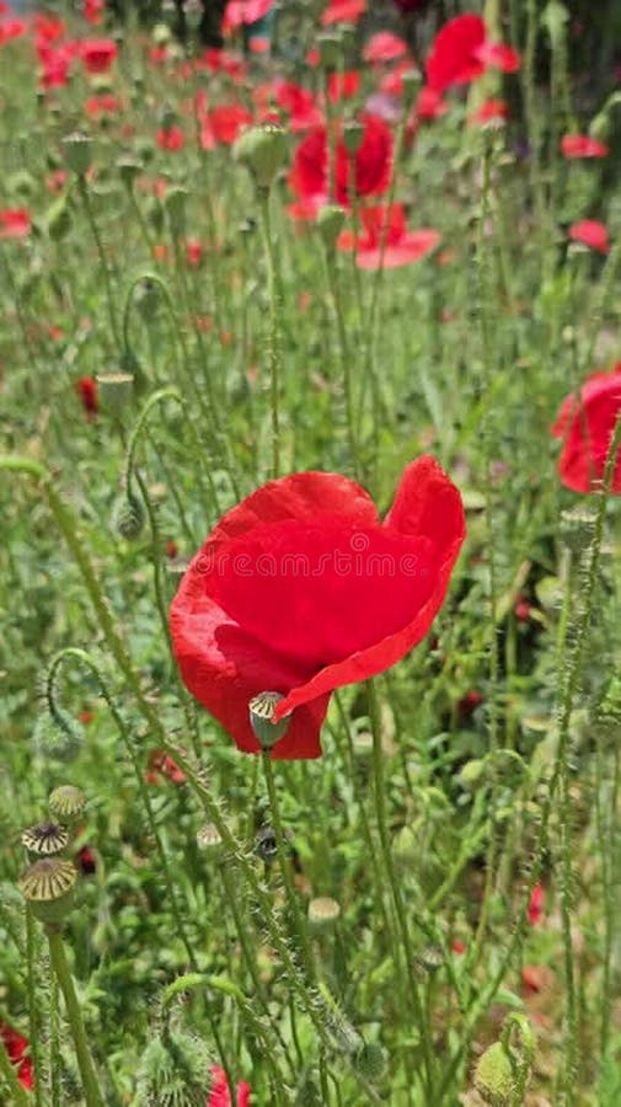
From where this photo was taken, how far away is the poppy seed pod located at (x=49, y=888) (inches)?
16.3 inches
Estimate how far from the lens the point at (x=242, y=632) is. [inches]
18.5 inches
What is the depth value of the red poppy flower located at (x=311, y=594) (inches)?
18.0 inches
